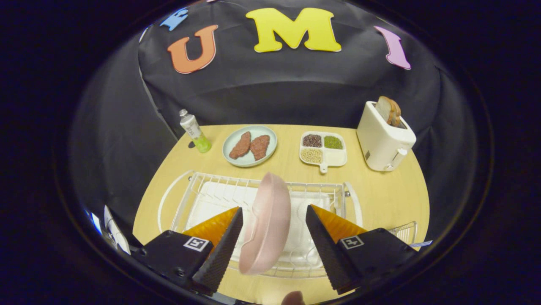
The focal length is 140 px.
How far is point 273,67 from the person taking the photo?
434 millimetres

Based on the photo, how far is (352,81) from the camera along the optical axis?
1.363ft

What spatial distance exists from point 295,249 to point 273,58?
0.700 metres

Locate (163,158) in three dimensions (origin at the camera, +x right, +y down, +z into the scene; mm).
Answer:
(-749, 20, 689)

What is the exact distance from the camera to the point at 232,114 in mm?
636

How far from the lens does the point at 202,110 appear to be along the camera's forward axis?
62.5 cm

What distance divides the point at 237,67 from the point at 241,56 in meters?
0.064

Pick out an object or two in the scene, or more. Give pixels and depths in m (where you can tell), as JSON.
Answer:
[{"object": "pink plate", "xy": [267, 222]}, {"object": "wire basket", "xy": [405, 231]}, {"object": "white wire dish rack", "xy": [198, 188]}, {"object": "wooden table", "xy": [380, 195], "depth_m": 0.294}, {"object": "small green bottle", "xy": [195, 131], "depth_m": 0.411}]

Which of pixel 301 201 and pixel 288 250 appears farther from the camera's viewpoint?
pixel 301 201

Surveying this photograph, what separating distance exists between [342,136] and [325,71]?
31.3cm

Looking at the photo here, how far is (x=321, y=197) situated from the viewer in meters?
0.319

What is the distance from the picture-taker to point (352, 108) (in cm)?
51.3

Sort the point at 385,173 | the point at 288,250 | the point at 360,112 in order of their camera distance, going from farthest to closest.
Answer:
1. the point at 360,112
2. the point at 385,173
3. the point at 288,250

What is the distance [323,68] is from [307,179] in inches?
19.02

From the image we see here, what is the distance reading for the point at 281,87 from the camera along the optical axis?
504 mm

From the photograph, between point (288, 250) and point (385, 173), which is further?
point (385, 173)

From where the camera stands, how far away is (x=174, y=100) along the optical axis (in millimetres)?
553

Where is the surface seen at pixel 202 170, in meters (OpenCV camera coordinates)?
(-0.259, 0.058, 0.441)
